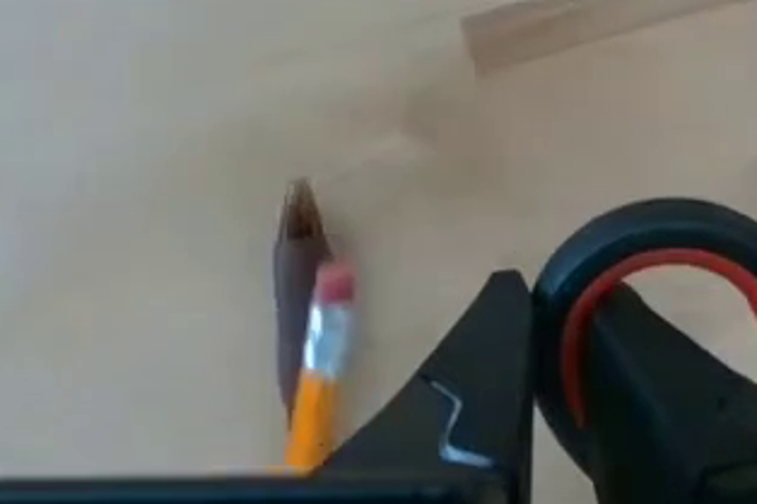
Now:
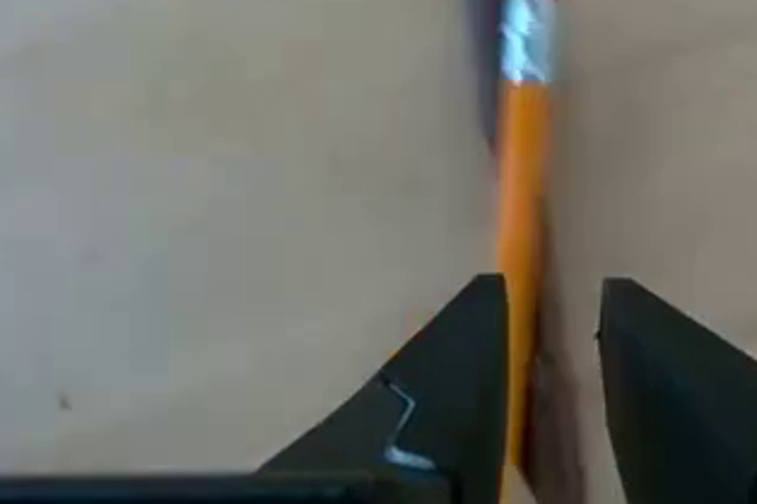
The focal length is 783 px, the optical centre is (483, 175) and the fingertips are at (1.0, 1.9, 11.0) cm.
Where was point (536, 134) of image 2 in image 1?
[323, 416]
